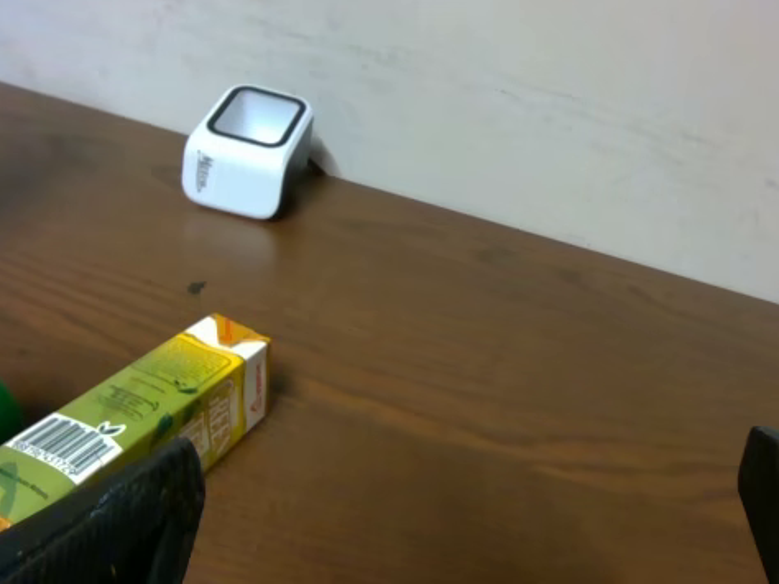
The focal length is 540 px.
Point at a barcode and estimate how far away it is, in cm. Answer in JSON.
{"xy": [63, 443], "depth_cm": 19.3}
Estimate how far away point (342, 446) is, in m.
0.298
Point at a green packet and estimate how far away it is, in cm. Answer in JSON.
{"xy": [188, 393], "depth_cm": 22.9}
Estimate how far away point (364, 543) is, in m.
0.253
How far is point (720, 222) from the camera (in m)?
0.601
